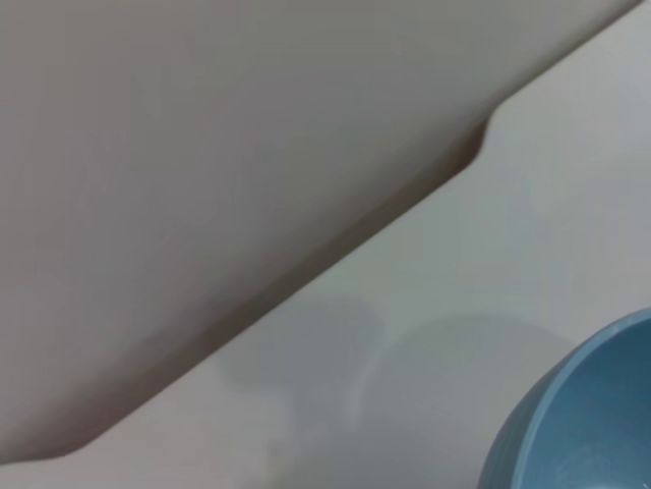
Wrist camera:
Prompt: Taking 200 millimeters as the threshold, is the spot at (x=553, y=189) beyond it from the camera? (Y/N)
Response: Y

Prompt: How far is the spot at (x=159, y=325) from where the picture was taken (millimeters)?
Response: 360 millimeters

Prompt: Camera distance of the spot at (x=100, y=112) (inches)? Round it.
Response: 9 inches

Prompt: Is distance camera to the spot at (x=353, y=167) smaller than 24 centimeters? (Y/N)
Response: N

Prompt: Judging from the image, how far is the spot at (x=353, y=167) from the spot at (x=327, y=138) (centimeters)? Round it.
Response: 5 centimeters

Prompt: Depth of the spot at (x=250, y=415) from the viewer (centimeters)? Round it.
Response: 35 centimeters

